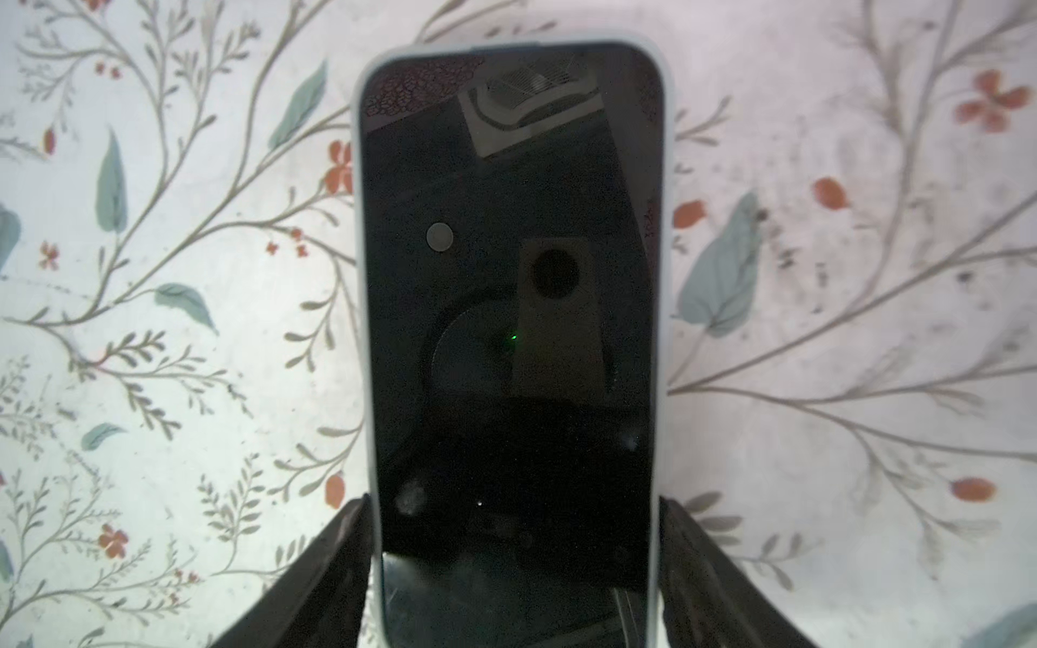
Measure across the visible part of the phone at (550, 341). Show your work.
True size ≈ 8.0 cm
Opposite edges: (364, 341), (664, 341)
Apparent size = 664 − 364 = 300 px
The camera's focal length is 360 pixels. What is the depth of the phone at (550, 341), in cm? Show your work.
Distance = focal length × true size / apparent size = 360 × 8.0 / 300 = 9.6 cm
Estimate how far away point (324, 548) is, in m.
0.075
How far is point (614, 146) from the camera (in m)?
0.087
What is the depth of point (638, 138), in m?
0.087
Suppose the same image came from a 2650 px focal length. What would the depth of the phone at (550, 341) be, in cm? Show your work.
Distance = focal length × true size / apparent size = 2650 × 8.0 / 300 = 70.7 cm
